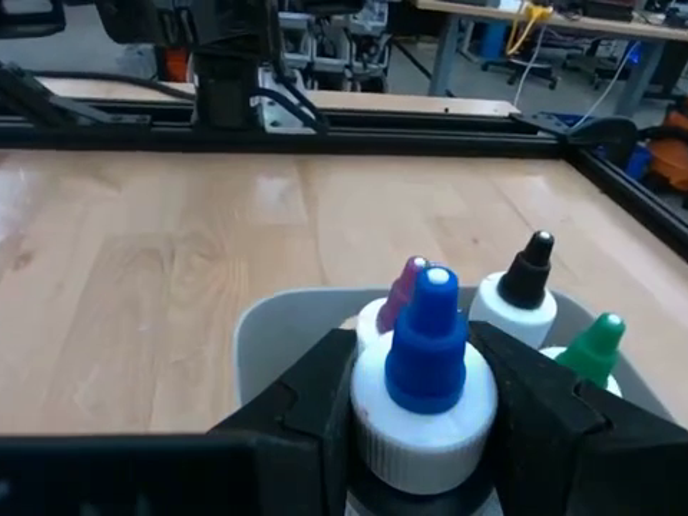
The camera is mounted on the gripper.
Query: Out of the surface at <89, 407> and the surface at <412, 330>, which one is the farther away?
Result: surface at <89, 407>
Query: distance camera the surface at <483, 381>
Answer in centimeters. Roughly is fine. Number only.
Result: 8
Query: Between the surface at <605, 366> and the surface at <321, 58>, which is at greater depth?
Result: surface at <321, 58>
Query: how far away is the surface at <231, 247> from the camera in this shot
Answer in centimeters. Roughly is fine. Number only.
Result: 32
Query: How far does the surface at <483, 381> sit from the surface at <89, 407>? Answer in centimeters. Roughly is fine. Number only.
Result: 20
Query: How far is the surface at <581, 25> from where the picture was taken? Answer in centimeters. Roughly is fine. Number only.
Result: 194
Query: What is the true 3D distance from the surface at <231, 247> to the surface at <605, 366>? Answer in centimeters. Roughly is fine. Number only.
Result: 25
